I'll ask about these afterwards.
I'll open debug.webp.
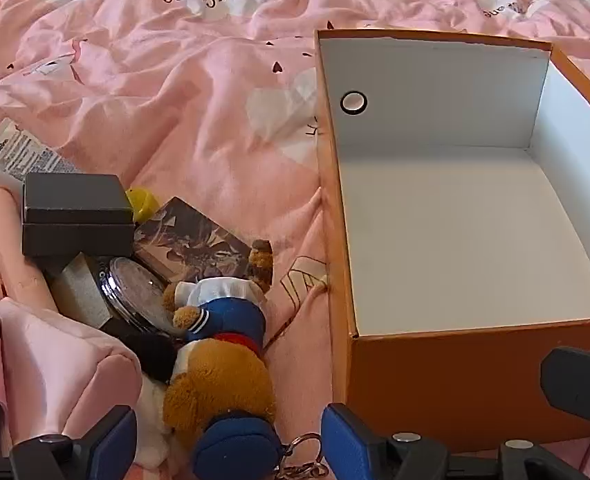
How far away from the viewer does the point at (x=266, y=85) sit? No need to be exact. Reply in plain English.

The z-distance from the camera to the point at (x=266, y=85) is 50 centimetres.

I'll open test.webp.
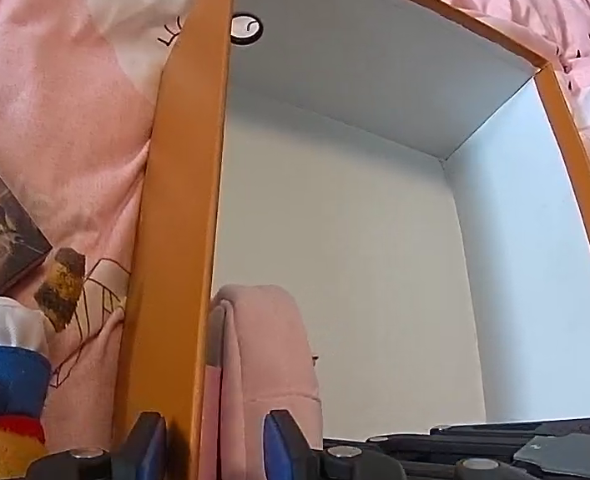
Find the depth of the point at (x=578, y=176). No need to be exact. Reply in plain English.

From where the picture was taken, the point at (x=578, y=176) is about 33 centimetres away.

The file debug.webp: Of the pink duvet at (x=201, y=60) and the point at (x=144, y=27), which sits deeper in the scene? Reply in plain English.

Checking the pink duvet at (x=201, y=60) against the point at (x=144, y=27), the farther from the camera turns out to be the point at (x=144, y=27).

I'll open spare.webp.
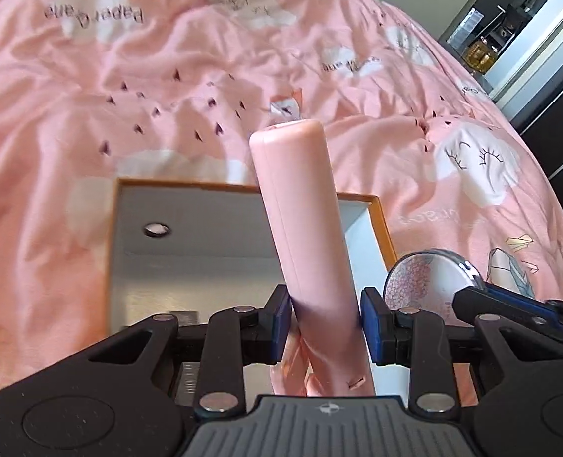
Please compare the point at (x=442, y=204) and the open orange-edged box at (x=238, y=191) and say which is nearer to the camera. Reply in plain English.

From the camera's viewpoint, the closer of the point at (x=442, y=204) and the open orange-edged box at (x=238, y=191) is the open orange-edged box at (x=238, y=191).

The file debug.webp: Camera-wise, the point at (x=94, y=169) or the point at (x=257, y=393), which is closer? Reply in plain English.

Comparing the point at (x=94, y=169) and the point at (x=257, y=393), the smaller distance from the camera belongs to the point at (x=257, y=393).

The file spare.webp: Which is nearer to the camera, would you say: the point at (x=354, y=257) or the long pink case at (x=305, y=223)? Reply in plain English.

When the point at (x=354, y=257) and the long pink case at (x=305, y=223) are compared by distance to the camera, the closer is the long pink case at (x=305, y=223).

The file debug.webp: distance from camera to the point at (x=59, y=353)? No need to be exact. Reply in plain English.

Along the camera's viewing axis, the point at (x=59, y=353) is 20 centimetres out.

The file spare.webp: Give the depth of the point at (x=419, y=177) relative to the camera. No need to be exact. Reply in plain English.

The distance between the lens and the point at (x=419, y=177) is 47 centimetres.

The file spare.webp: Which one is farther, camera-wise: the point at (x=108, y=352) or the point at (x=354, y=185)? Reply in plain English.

As for the point at (x=108, y=352) and the point at (x=354, y=185), the farther away is the point at (x=354, y=185).

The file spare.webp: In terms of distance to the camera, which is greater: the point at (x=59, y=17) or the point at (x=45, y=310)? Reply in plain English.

Comparing the point at (x=45, y=310) and the point at (x=59, y=17), the more distant object is the point at (x=59, y=17).

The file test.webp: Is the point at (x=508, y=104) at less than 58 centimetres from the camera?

yes

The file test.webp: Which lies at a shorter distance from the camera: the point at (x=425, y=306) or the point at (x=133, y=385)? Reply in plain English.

In the depth comparison of the point at (x=425, y=306) and the point at (x=133, y=385), the closer one is the point at (x=133, y=385).

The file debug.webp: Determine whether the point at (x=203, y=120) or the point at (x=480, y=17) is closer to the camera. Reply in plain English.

Of the point at (x=203, y=120) and the point at (x=480, y=17), the one in front from the camera's view is the point at (x=203, y=120).

